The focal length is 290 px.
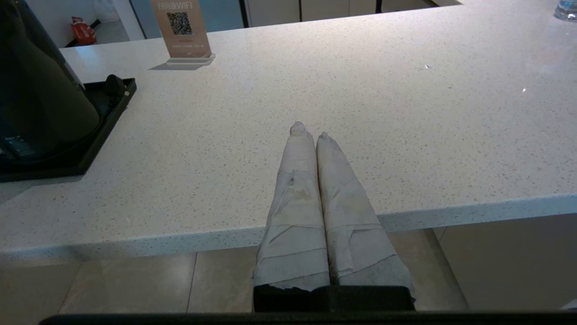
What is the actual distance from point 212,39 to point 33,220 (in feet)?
1.697

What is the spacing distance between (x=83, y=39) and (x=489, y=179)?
12.671ft

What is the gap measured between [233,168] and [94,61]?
0.523 m

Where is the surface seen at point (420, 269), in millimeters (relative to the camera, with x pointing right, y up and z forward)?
(493, -404, 1099)

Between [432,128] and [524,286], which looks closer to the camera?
[432,128]

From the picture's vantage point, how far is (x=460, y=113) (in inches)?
16.06

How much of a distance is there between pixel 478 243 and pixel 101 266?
148.3cm

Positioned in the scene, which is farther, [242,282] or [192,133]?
[242,282]

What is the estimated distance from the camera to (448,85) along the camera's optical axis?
0.461 m

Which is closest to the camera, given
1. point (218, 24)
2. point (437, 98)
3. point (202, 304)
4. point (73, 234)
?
point (73, 234)

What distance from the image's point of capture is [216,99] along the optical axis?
48.6 centimetres

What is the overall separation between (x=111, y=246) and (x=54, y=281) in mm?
1179

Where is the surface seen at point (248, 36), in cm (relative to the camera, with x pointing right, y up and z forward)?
(-10.2, 29.7, 67.7)

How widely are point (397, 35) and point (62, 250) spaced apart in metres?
0.672

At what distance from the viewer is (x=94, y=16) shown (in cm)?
346.9

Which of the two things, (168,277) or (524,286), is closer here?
(524,286)

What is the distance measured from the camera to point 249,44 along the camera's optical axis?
641 millimetres

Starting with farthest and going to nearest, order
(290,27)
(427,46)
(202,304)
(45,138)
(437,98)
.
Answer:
(202,304)
(290,27)
(427,46)
(437,98)
(45,138)

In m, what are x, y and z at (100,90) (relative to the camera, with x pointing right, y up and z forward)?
(-0.354, 0.134, 0.532)

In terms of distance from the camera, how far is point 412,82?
47.6cm

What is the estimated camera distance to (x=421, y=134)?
0.384 meters

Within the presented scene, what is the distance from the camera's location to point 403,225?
0.319 meters

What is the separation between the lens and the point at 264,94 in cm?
48.7
